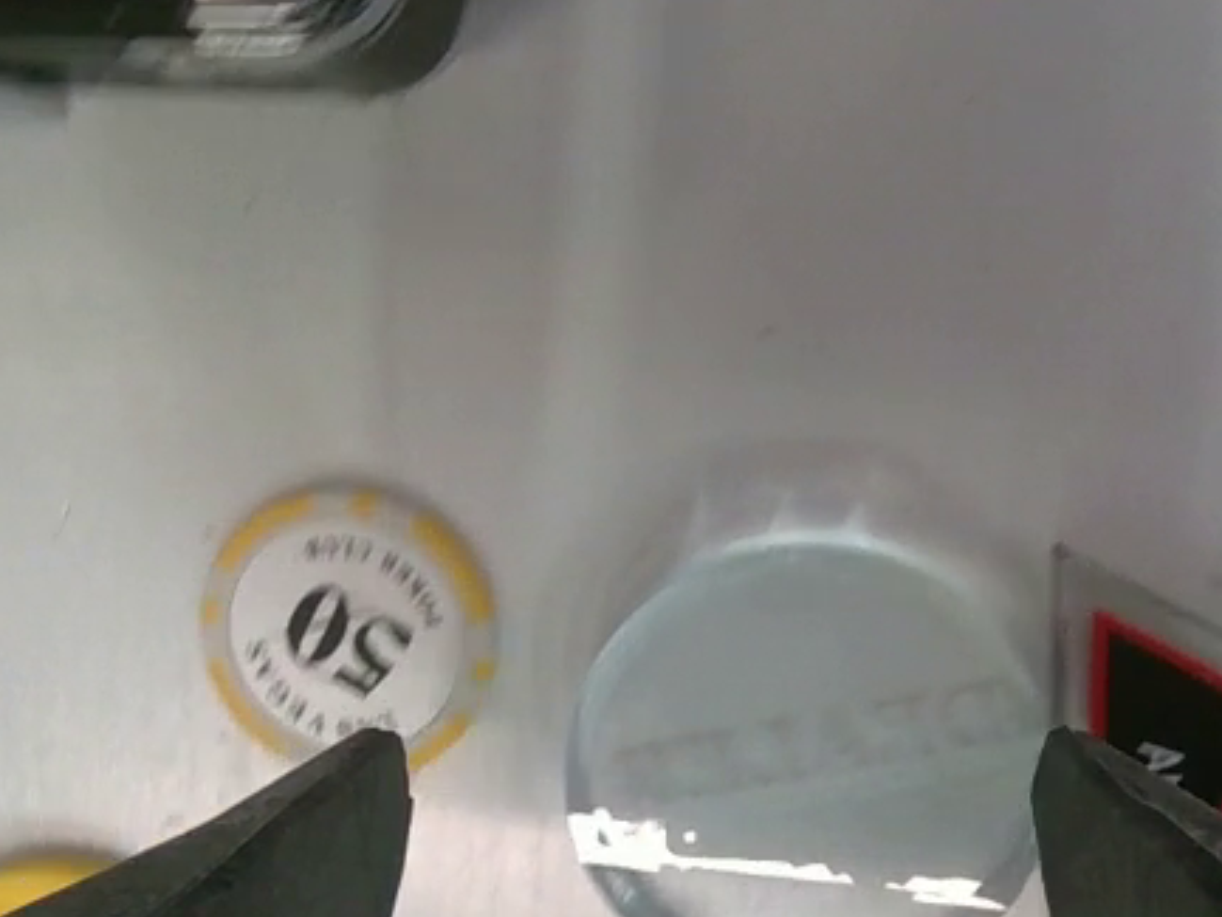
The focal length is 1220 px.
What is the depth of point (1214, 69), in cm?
14.1
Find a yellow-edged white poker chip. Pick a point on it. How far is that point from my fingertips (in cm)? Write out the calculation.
Where the fingertips would meet: pixel (722, 751), depth ≈ 14.9 cm
Yellow-edged white poker chip: pixel (348, 599), depth ≈ 16.3 cm
Forward = object depth - fingertip depth = 16.3 - 14.9 = 1.4 cm
Right of the fingertips ≈ -5.0 cm
Down from the fingertips ≈ -1.9 cm
Distance = √(forward² + right² + down²) = √(1.4² + (-5.0)² + (-1.9)²) = 5.5 cm
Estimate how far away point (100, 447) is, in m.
0.16
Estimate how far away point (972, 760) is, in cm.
16.3
